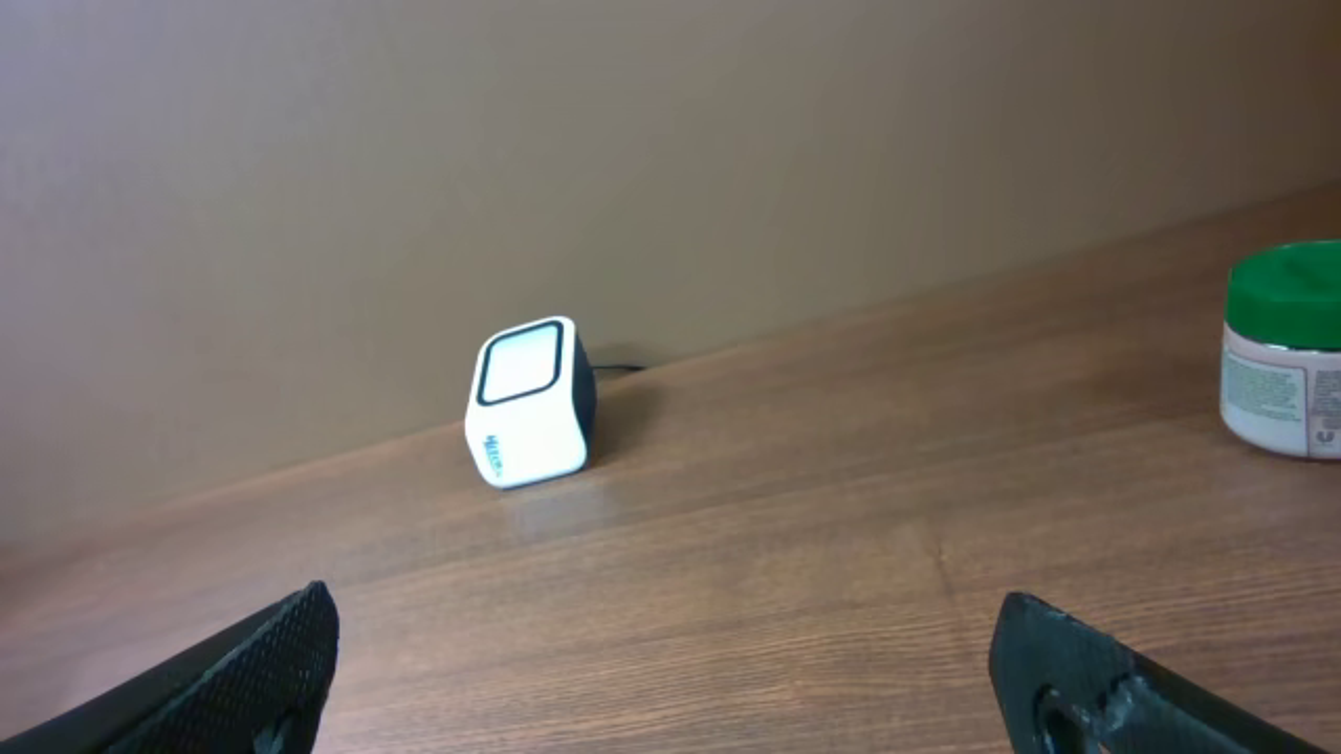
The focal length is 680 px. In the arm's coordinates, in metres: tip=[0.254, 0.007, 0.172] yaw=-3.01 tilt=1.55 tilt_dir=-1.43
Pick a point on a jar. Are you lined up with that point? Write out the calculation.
Jar: pixel (1283, 306)
Going straight down, the gripper lands: below the image
Gap right in the image ≈ 0.247 m
Gap up in the image ≈ 0.208 m
Image right, in the arm's axes = (cos(yaw), sin(yaw)) = (cos(-3.01), sin(-3.01)) = (-0.991, -0.131)
Image up, in the arm's axes = (-sin(yaw), cos(yaw)) = (0.131, -0.991)
Move = gap right × image right + gap up × image up = 0.247 × (-0.991, -0.131) + 0.208 × (0.131, -0.991) = (-0.218, -0.238) m
Target = tip + move = (0.254, 0.007) + (-0.218, -0.238) = (0.036, -0.231) m
Length of the move = √((-0.218)² + (-0.238)²) = 0.323 m
Lined up (within 0.02 m)? 0.323 ≥ 0.02, so no
